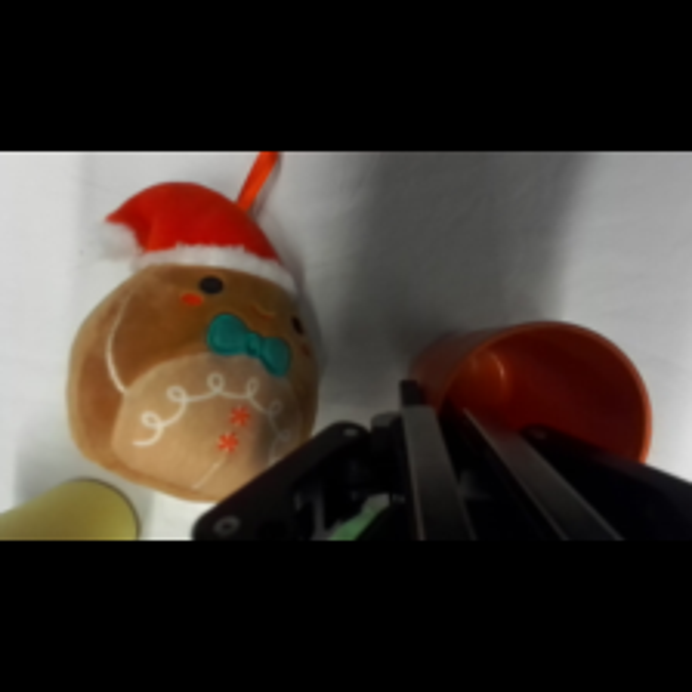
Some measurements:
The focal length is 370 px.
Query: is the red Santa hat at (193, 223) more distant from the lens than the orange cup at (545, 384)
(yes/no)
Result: no
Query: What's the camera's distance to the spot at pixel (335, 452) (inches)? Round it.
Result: 4 in
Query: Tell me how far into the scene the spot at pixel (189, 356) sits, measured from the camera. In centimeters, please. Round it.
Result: 13 cm
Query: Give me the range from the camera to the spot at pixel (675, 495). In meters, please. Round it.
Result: 0.08 m
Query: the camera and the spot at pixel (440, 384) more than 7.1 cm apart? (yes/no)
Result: yes
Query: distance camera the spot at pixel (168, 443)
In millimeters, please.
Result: 123 mm
